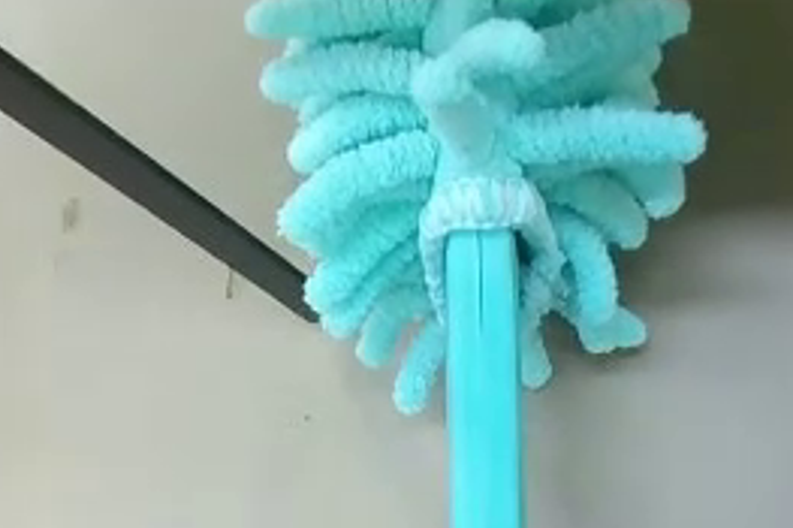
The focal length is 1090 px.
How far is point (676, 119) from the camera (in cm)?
14.3
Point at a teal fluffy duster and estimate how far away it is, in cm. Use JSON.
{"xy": [468, 16], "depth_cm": 14.2}
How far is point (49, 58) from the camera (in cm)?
30.6
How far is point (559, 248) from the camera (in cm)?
15.2
